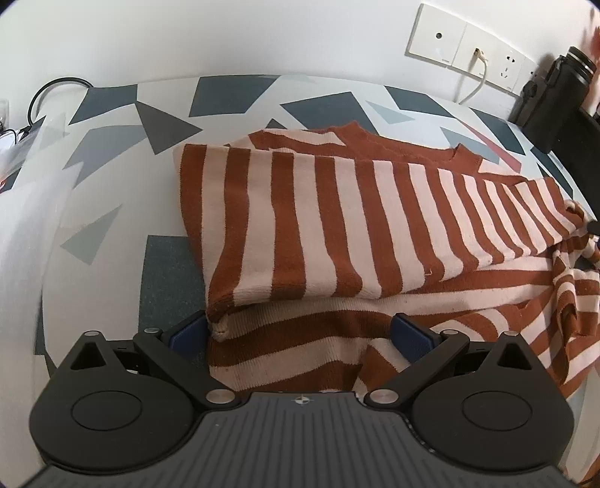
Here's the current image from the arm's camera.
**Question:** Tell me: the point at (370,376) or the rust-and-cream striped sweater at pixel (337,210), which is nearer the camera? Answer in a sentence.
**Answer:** Out of the point at (370,376) and the rust-and-cream striped sweater at pixel (337,210), closest to the camera is the point at (370,376).

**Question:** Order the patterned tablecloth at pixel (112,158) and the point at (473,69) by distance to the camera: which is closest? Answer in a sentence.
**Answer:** For the patterned tablecloth at pixel (112,158) versus the point at (473,69), closer to the camera is the patterned tablecloth at pixel (112,158).

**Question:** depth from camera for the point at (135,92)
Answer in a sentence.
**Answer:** From the lens, the point at (135,92) is about 28.3 cm away.

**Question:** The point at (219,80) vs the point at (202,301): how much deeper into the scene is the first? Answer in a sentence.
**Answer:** Behind the point at (202,301), at a greater camera distance, sits the point at (219,80), by 15.2 cm.

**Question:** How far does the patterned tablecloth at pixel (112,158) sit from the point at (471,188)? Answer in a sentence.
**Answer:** From the point at (471,188) to the patterned tablecloth at pixel (112,158) it is 35.1 cm.

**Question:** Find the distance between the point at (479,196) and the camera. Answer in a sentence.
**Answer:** The point at (479,196) lies at roughly 23.5 cm from the camera.

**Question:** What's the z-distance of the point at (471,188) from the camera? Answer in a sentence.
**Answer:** The range from the camera to the point at (471,188) is 23.8 cm.

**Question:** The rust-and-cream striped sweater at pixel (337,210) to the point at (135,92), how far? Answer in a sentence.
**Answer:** As the crow flies, the rust-and-cream striped sweater at pixel (337,210) to the point at (135,92) is 31.8 cm.

